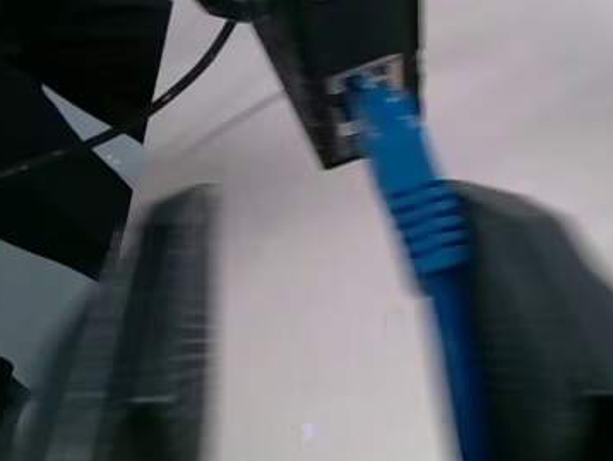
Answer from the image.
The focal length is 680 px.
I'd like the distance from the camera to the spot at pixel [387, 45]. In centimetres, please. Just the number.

9.9

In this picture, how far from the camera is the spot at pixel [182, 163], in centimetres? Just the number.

31.7

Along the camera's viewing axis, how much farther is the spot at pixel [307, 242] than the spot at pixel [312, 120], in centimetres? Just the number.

13.3

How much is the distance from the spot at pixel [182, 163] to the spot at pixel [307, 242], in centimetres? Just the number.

10.1

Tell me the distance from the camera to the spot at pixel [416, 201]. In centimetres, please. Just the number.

9.0

